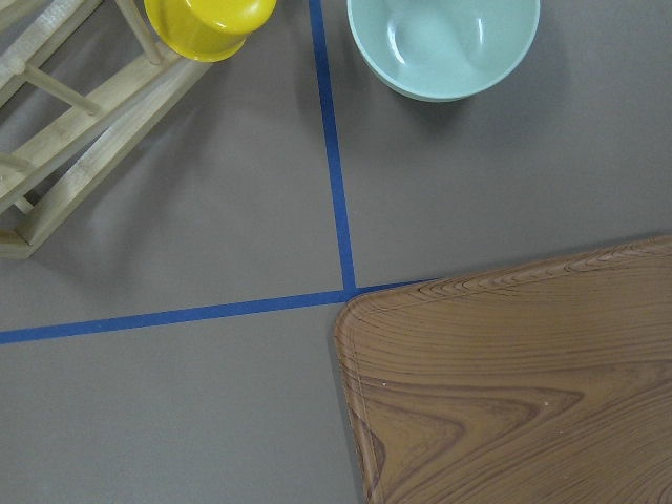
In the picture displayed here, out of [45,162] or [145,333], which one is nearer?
[45,162]

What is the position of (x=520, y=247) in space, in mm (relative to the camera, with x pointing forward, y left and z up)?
(395, -148, 6)

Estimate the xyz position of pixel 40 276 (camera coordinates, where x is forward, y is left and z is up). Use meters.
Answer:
(0.395, 0.240, -0.018)

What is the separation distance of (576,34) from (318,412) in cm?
37.3

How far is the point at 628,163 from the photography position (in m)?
0.395

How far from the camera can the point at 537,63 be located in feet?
1.306

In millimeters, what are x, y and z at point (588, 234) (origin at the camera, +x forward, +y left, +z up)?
(394, -204, 16)

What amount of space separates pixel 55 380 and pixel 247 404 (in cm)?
15.7

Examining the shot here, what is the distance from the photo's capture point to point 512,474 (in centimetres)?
37.9

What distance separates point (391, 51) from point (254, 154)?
0.136 metres

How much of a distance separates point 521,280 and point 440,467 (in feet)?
0.520

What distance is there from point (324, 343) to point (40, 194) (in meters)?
0.259

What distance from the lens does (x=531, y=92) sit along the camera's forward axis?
0.398m

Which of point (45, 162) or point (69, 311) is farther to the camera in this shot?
point (69, 311)

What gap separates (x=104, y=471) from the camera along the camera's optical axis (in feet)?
1.284

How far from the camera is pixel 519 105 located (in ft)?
1.304

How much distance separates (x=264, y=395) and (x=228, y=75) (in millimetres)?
261

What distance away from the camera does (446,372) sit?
38.1cm

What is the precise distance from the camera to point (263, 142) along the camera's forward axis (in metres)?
0.397

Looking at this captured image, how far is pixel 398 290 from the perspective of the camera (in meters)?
0.386

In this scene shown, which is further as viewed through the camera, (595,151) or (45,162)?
(595,151)
